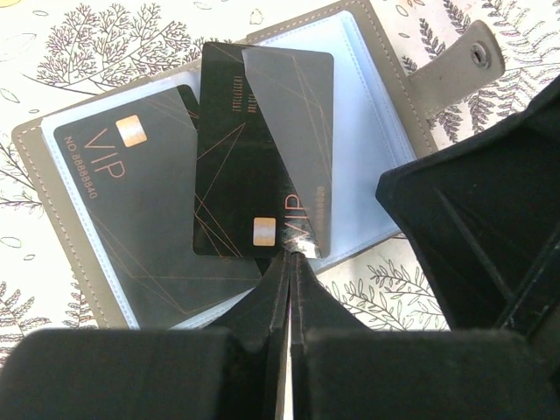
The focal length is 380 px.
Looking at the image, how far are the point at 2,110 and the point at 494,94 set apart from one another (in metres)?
0.21

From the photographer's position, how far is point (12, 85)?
0.16 meters

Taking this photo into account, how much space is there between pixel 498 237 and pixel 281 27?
0.12 metres

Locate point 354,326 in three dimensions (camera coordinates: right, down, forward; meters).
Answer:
(0.016, 0.025, 0.079)

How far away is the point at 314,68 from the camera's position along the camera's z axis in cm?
15.4

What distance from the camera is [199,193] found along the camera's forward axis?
0.14m

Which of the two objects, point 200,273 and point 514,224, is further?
point 200,273

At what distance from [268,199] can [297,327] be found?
0.243 feet

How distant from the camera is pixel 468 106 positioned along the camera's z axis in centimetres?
17.0

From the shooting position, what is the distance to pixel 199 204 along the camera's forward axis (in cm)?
14.3

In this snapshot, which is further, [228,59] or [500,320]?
[228,59]

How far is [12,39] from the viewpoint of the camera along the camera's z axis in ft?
0.52

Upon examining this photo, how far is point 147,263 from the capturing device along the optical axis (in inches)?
5.57

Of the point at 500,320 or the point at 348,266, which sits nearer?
the point at 500,320

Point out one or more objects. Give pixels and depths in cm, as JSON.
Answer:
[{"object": "card holder", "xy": [362, 149], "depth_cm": 15.6}]

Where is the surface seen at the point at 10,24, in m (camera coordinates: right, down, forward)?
(-0.110, -0.076, 0.159)

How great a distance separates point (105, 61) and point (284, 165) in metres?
0.09

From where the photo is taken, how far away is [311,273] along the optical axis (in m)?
0.12
